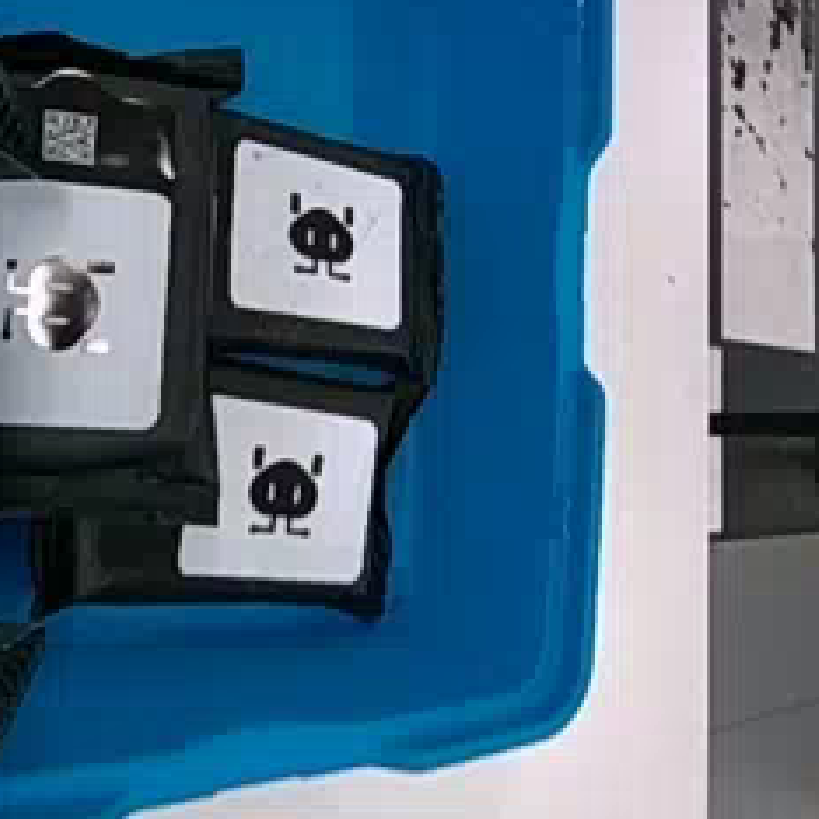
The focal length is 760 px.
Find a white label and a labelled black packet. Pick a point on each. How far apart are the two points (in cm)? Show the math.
White label: pixel (320, 211), depth: about 26.1 cm
Labelled black packet: pixel (299, 547), depth: about 25.6 cm
Difference across the image: about 11.5 cm
Depth difference = 26.1 - 25.6 = 0.5 cm
Total distance = sqrt(difference across the image^2 + depth difference^2) = sqrt(11.5^2 + 0.5^2) = 11.5 cm
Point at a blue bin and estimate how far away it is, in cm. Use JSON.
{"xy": [194, 701], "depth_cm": 21.4}
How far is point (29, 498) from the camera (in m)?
0.20
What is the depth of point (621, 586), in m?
0.37
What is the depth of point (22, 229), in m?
0.20
